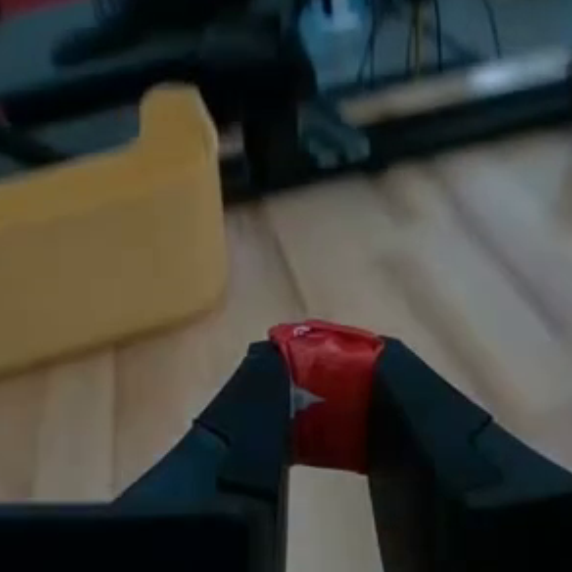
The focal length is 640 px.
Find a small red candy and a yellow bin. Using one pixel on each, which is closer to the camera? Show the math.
Small red candy: pixel (330, 396), depth ≈ 9.6 cm
Yellow bin: pixel (24, 259), depth ≈ 38.5 cm
Compare the depths: 9.6 < 38.5
Closer: small red candy
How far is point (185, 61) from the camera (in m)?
0.84
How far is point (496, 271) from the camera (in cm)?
44.4
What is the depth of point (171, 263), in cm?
41.8
